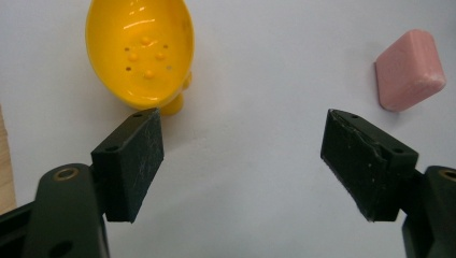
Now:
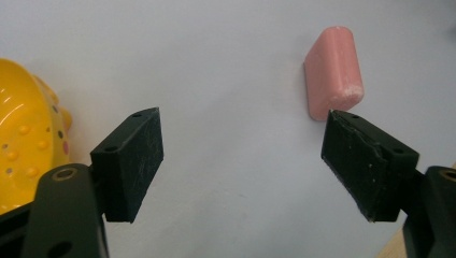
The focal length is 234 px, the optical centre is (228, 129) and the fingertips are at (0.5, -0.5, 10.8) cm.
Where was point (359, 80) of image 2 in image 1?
[441, 71]
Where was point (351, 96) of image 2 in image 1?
[435, 81]
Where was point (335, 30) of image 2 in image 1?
[418, 32]
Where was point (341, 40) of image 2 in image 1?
[424, 39]
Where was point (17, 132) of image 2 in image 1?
[139, 41]
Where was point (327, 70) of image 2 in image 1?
[411, 60]
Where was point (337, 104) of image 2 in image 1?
[419, 88]
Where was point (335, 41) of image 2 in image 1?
[418, 39]
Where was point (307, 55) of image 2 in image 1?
[380, 55]
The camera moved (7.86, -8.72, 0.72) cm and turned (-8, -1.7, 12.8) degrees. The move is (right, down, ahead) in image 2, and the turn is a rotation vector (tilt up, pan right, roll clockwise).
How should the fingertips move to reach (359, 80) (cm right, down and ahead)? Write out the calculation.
Same point in image 1: (441, 71)
Lens distortion: small
With the camera's turn undone = (441, 71) rotated by (8, 1.7, -12.8) degrees = (444, -19)
Parallax in y = -19 - 80 = -99 px
Pixels from centre = -19 - 129 = -148 px
Depth = (focal length × move down - pixels from centre × move ahead) / parallax = (234 × (-8.72) - (-148) × 0.72) / (-99) = (-2040.48 - (-106.56)) / (-99) = -1933.92 / (-99) = 19.5 cm
Right of the camera ≈ 11.1 cm
Down from the camera ≈ -4.1 cm
Offset = (right, down, depth) - fingertips = (11.1, -4.1, 19.5) - (0.5, -0.5, 10.8) = (10.6, -3.6, 8.7) cm
Would closing now pinch that exact spot? no
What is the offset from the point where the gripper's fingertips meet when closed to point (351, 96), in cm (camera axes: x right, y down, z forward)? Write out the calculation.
Same point in image 1: (435, 81)
Lens distortion: small
With the camera's turn undone = (435, 81) rotated by (8, 1.7, -12.8) degrees = (439, -6)
Parallax in y = -6 - 96 = -102 px
Pixels from centre = -6 - 129 = -135 px
Depth = (focal length × move down - pixels from centre × move ahead) / parallax = (234 × (-8.72) - (-135) × 0.72) / (-102) = (-2040.48 - (-97.2)) / (-102) = -1943.28 / (-102) = 19.1 cm
Right of the camera = (x - centre x) × depth / focal length = (351 - 228) × 19.1 / 234 = 10.0 cm
Down from the camera = (y - centre y) × depth / focal length = (96 - 129) × 19.1 / 234 = -2.7 cm
Offset = (right, down, depth) - fingertips = (10.0, -2.7, 19.1) - (0.5, -0.5, 10.8) = (9.5, -2.2, 8.3) cm
Would closing now pinch that exact spot? no
